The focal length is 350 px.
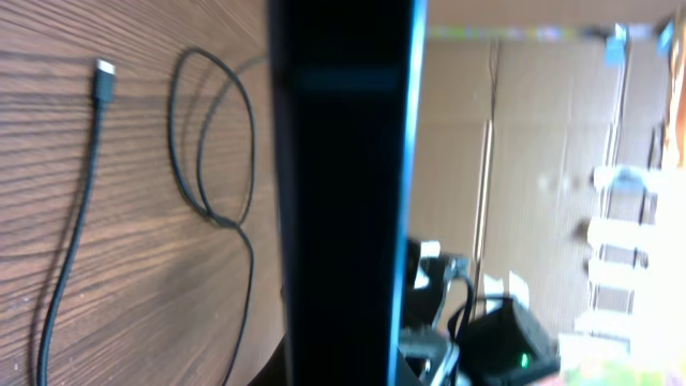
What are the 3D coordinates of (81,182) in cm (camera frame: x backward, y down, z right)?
(-23.0, -0.7, -17.5)

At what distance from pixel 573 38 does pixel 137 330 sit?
3.508 feet

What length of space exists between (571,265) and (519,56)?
575 mm

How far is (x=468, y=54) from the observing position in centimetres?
90.8

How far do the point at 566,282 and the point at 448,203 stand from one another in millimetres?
386

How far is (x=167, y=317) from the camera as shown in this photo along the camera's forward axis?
1.071 feet

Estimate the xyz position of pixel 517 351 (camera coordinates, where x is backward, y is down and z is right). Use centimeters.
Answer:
(-29.5, 13.4, 14.8)

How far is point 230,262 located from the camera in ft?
1.47

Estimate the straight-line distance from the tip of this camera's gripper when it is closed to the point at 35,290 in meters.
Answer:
0.21

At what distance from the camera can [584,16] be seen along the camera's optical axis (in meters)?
0.78

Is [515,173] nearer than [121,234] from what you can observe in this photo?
No

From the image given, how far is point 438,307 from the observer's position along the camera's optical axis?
297 mm

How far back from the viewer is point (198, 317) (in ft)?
1.24

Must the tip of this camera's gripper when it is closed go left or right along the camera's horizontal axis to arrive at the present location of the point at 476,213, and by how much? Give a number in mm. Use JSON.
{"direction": "right", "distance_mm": 367}

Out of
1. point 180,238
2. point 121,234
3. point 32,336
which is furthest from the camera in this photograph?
point 180,238

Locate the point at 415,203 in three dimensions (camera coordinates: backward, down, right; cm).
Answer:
(-98.4, 2.7, 20.1)

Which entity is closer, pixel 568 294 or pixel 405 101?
pixel 405 101

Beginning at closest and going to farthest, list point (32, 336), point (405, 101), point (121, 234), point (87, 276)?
point (405, 101) → point (32, 336) → point (87, 276) → point (121, 234)

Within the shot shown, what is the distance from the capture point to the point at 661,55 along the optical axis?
836mm

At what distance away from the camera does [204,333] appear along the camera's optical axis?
0.39 m

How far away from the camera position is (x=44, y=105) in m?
0.20

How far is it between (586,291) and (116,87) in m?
1.13

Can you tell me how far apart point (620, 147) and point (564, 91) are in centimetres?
20.0

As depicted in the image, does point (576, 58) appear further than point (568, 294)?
No

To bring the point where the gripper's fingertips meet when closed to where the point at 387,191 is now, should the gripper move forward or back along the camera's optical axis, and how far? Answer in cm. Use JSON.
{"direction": "back", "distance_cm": 4.8}

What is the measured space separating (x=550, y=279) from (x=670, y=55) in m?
0.62

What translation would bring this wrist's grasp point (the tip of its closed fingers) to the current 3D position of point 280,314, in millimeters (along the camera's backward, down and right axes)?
(-553, 192, -118)
